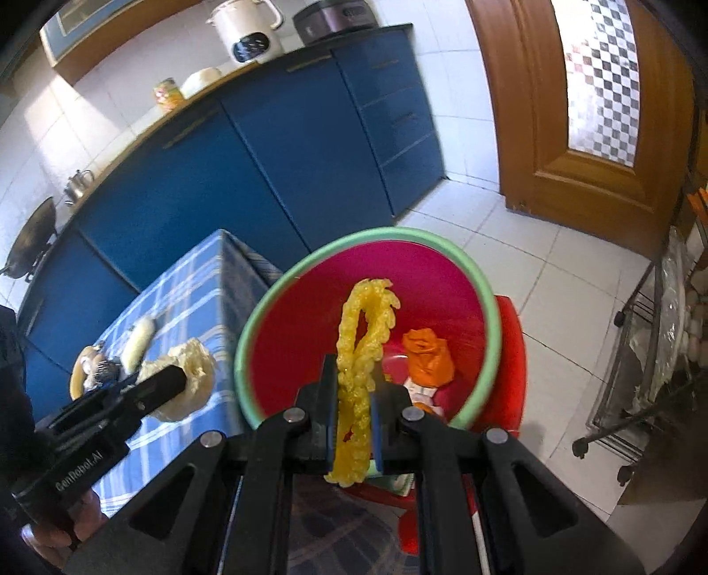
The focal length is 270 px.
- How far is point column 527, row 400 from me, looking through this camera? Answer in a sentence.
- From the viewpoint of this photo, point column 527, row 400 is 55 centimeters away.
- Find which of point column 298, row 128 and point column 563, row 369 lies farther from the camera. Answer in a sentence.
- When point column 298, row 128 and point column 563, row 369 are compared by camera distance, the farther is point column 298, row 128.
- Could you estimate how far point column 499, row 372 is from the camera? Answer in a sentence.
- As far as I can tell, point column 499, row 372 is 21 centimeters from the camera.
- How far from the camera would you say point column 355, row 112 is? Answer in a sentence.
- Point column 355, row 112 is at a depth of 74 centimeters.
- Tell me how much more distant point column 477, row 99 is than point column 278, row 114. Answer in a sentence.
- From the viewpoint, point column 477, row 99 is farther than point column 278, row 114 by approximately 16 centimeters.
